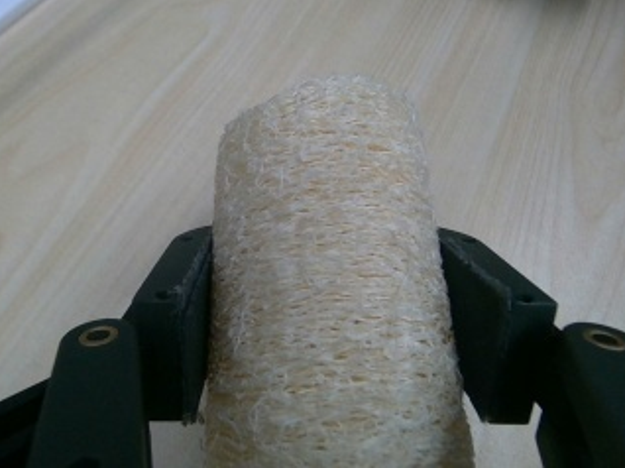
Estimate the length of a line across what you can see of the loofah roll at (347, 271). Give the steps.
True span: about 3.7 cm
Edge pixels: (215, 271), (441, 271)
Span in pixels = 441 - 215 = 226 px
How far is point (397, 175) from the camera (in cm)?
6.8
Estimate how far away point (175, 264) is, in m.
0.08
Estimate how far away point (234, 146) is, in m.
0.08
